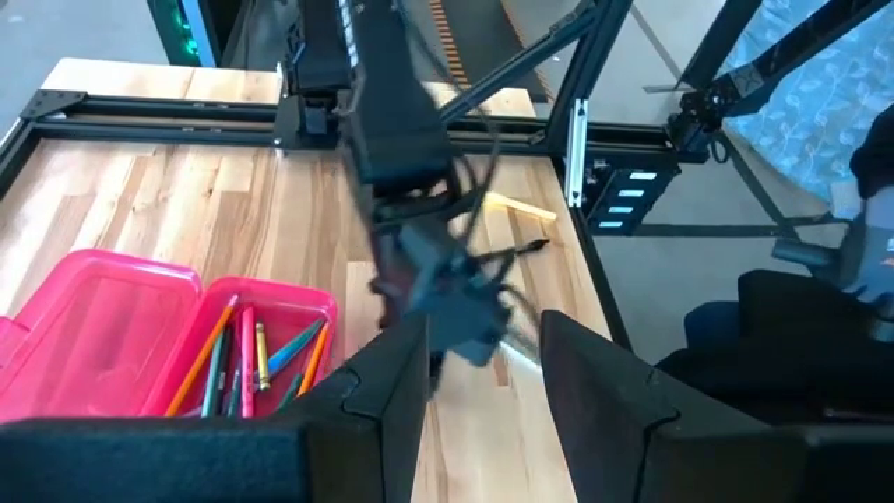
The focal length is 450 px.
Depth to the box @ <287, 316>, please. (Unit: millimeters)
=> Around 500mm
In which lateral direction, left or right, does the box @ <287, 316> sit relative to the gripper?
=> Left
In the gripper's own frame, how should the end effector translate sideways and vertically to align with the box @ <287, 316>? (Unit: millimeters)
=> Left by 192mm; down by 179mm
